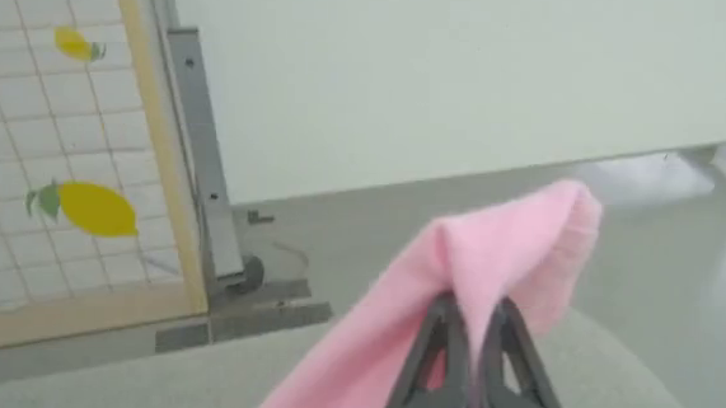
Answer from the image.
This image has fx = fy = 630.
> The spot at pixel (x=295, y=17) nearer to the lens than the spot at pixel (x=706, y=221)? (yes/no)
Yes.
> What distance separates the spot at pixel (x=710, y=317) from the camera? Measure in centimeters. No need to be exact.
97
> For this photo, is the spot at pixel (x=673, y=253) or the spot at pixel (x=660, y=164) closer to the camera?
spot at pixel (x=673, y=253)
> Where along the depth axis is the spot at pixel (x=181, y=320), counting from the camera? Measure in centimeters. No need to be exact.
95
> What depth does the camera see the spot at pixel (x=12, y=5) at? Measure in centimeters. No need to be exact.
70
